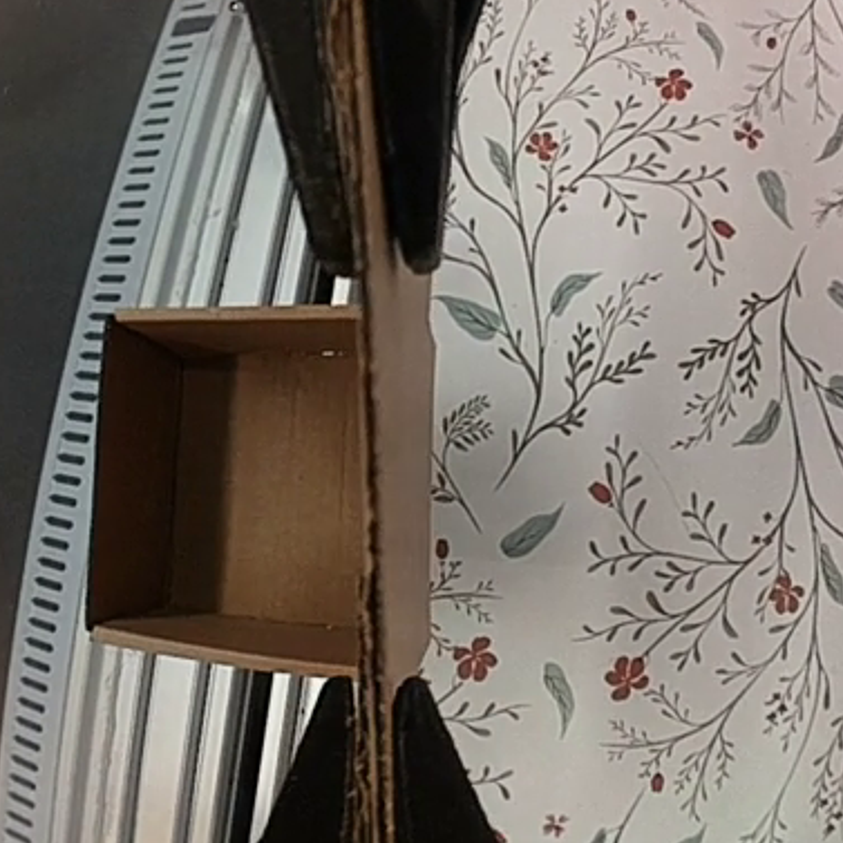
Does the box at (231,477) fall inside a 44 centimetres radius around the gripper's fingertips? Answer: Yep.
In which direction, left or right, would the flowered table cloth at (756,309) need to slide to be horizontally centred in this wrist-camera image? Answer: left
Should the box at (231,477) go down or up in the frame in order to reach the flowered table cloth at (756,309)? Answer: up
